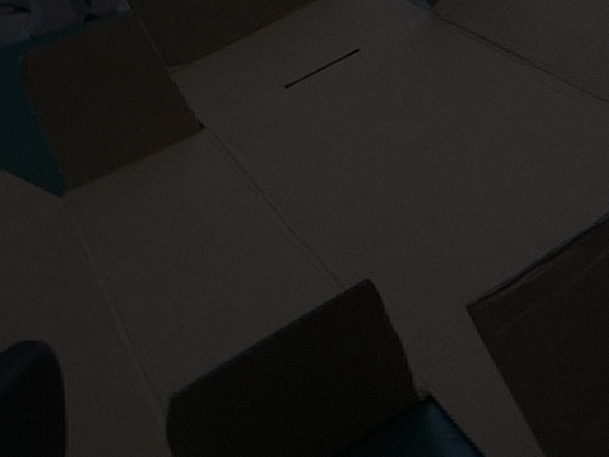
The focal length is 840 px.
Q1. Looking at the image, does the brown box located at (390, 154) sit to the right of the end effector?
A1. yes

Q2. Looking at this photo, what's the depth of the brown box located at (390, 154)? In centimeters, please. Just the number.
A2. 47.0

